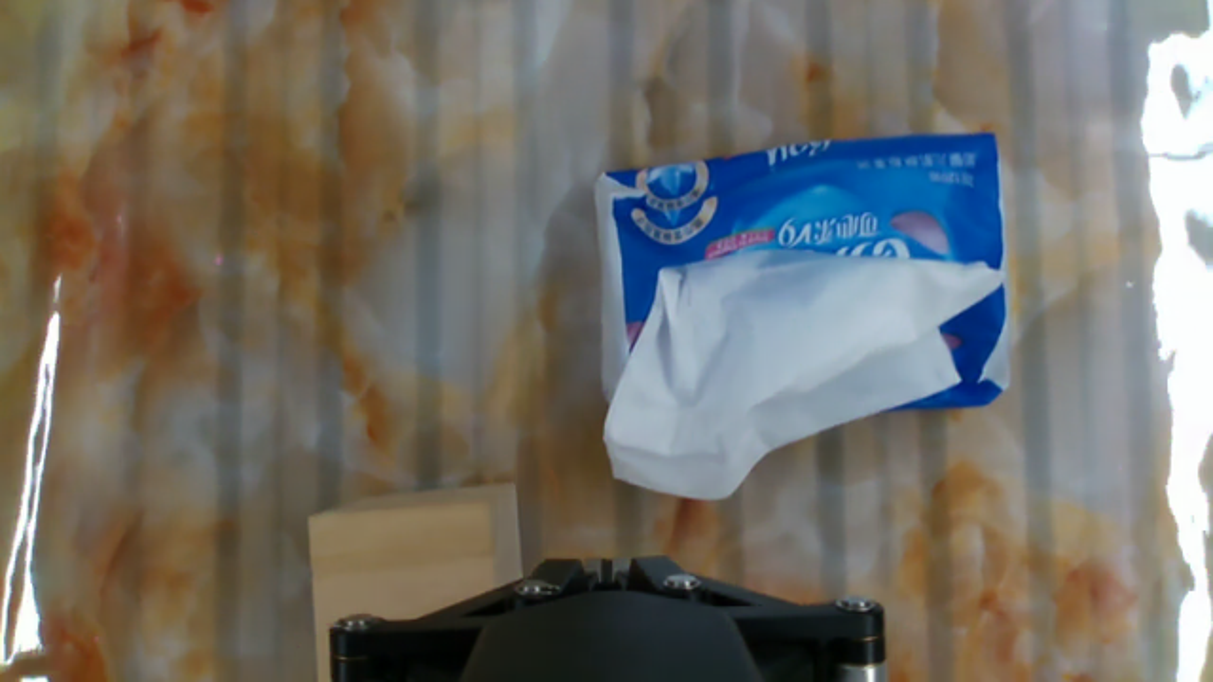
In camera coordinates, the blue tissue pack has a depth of 293 mm.
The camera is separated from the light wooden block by 284 mm.
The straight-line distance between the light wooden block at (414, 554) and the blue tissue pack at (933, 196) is 212 mm.
